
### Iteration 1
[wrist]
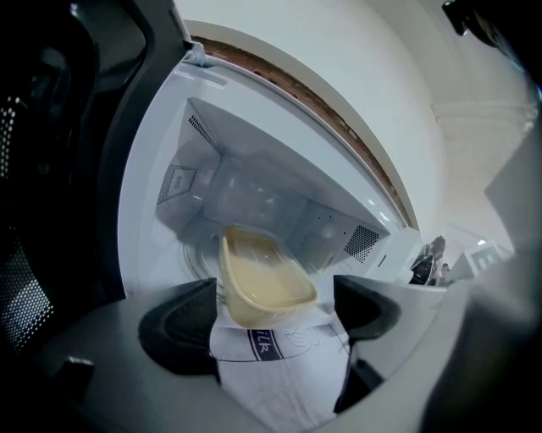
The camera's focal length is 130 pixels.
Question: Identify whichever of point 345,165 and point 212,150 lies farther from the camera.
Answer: That would be point 212,150.

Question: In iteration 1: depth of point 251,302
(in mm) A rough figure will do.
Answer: Around 96 millimetres.


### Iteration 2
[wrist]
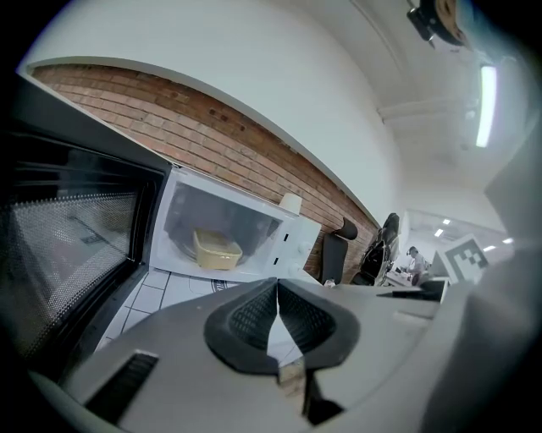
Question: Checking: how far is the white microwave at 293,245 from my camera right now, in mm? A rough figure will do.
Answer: About 354 millimetres from the camera.

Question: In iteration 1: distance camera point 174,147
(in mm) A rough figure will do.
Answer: 77 millimetres from the camera.

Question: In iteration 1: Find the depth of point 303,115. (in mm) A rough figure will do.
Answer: Maybe 76 millimetres.

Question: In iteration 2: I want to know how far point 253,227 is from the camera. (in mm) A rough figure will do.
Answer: Point 253,227 sits about 507 millimetres away.

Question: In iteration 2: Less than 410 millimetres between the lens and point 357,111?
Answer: No

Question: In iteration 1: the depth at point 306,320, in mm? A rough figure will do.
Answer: Maybe 171 millimetres.

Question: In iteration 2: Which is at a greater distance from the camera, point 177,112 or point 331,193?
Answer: It would be point 331,193.

